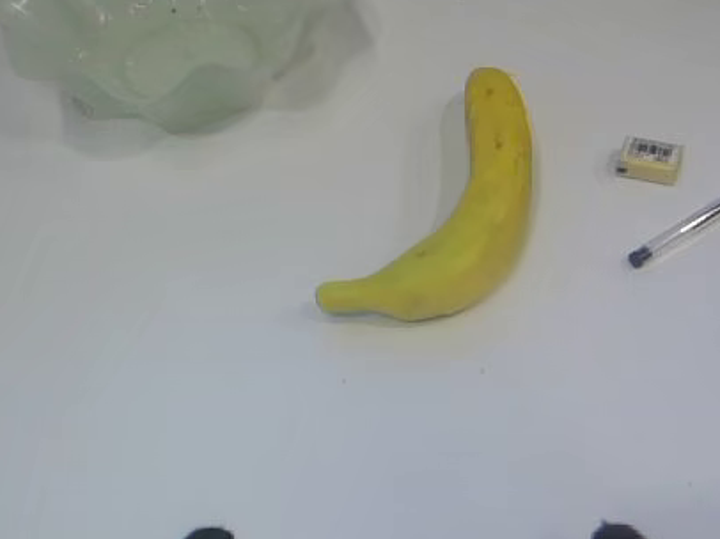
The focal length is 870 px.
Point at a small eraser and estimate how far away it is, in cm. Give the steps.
Location: (651, 158)
Edge pixels: (619, 154), (680, 166)
Apparent span = sqrt((680 - 619)**2 + (166 - 154)**2) = 62 px
Real span ~ 3.3 cm
Distance from the camera = focal length * real span / apparent span = 870 * 3.3 / 62 = 46.3 cm
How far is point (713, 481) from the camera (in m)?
0.371
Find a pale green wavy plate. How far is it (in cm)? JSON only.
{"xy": [48, 25], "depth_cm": 58.9}
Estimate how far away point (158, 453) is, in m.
0.398
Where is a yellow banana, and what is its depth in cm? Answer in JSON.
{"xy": [461, 213], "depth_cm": 42.9}
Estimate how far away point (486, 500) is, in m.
0.373
